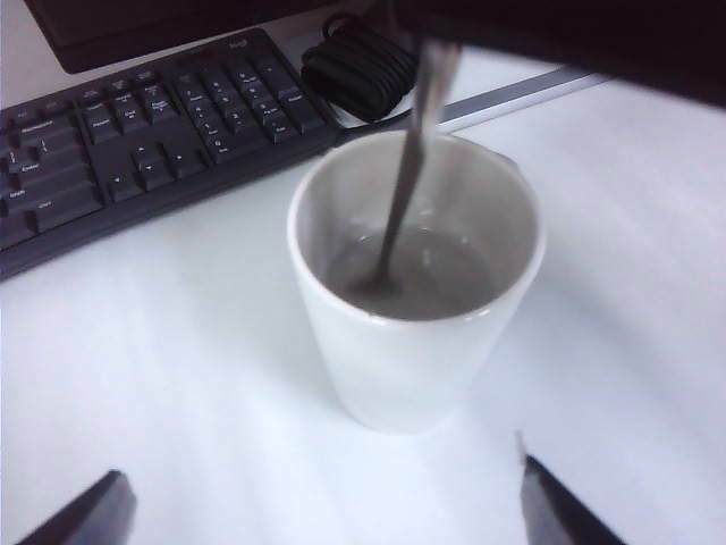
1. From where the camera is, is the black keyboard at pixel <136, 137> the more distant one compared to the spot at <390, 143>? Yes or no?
yes
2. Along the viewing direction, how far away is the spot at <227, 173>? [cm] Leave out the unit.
31.9
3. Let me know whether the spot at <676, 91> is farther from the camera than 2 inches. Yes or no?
yes
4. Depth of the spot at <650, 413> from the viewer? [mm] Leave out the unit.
256
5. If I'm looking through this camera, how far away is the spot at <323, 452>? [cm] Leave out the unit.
24.7
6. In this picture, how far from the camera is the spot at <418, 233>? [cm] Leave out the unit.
22.5
